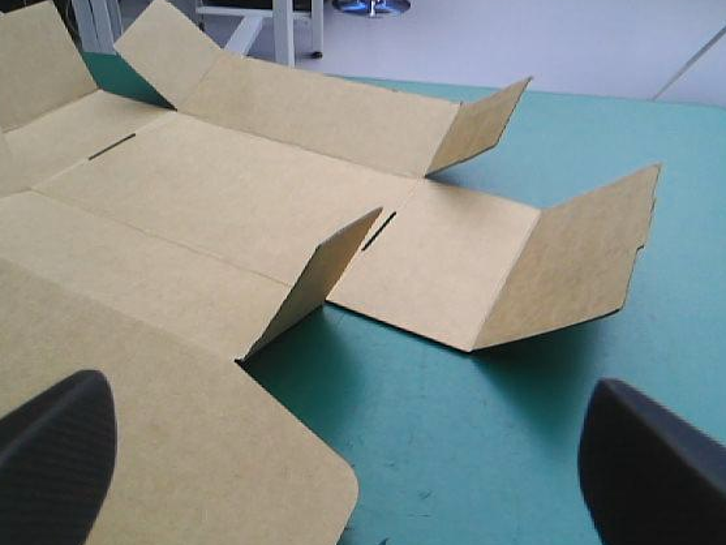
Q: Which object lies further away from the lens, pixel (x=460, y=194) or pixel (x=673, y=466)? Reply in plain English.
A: That's pixel (x=460, y=194).
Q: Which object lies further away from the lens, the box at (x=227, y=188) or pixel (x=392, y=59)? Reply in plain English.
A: That's pixel (x=392, y=59).
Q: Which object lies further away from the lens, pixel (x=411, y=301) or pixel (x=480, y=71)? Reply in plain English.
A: That's pixel (x=480, y=71).
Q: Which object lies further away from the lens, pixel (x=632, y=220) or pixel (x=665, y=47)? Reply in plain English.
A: That's pixel (x=665, y=47).
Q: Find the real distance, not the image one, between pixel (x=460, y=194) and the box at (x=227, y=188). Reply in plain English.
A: approx 19.7 cm
